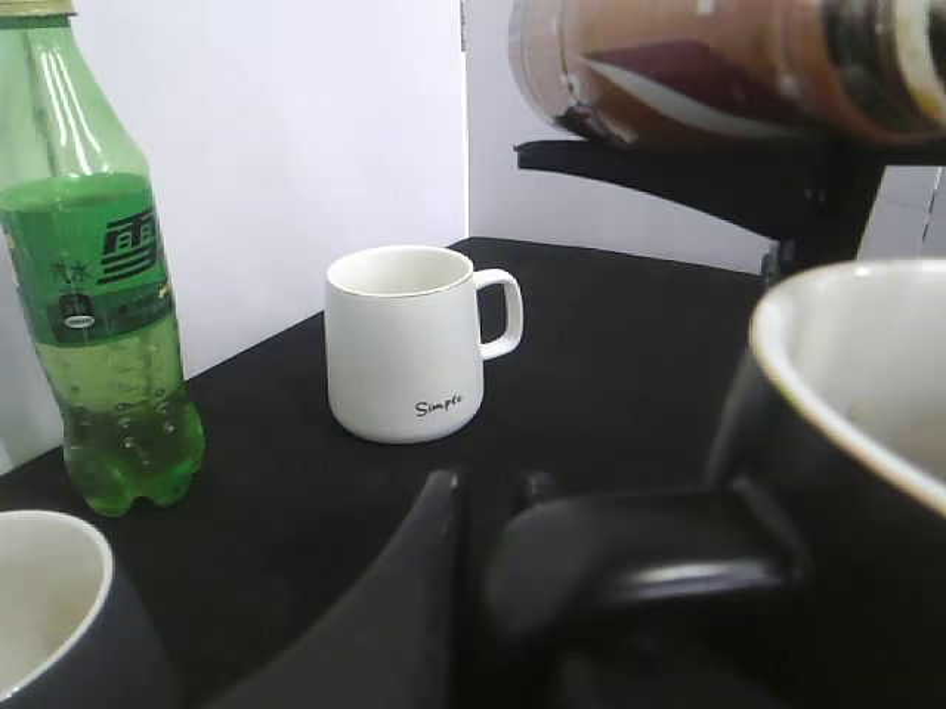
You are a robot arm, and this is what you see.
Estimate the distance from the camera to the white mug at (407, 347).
38.5 centimeters

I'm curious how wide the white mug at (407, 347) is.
12.4 centimeters

